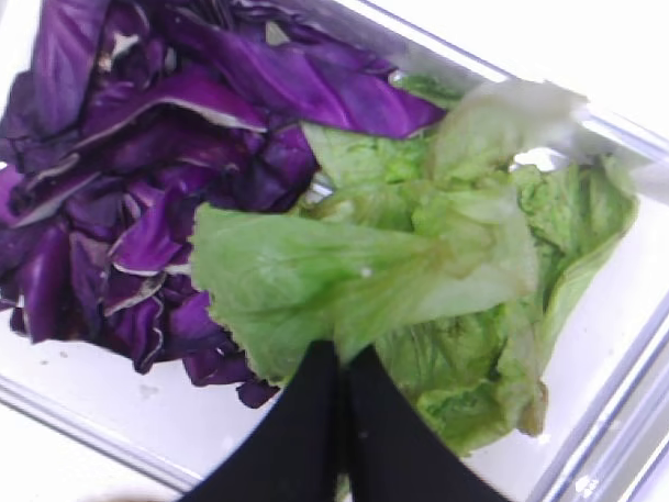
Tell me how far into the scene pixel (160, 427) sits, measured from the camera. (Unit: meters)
0.203 meters
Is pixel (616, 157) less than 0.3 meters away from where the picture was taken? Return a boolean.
true
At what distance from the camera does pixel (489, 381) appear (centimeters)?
15.1 centimeters
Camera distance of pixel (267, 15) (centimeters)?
15.0 centimeters
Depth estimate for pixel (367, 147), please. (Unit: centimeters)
15.8 centimeters
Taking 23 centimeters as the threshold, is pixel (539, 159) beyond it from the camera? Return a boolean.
false
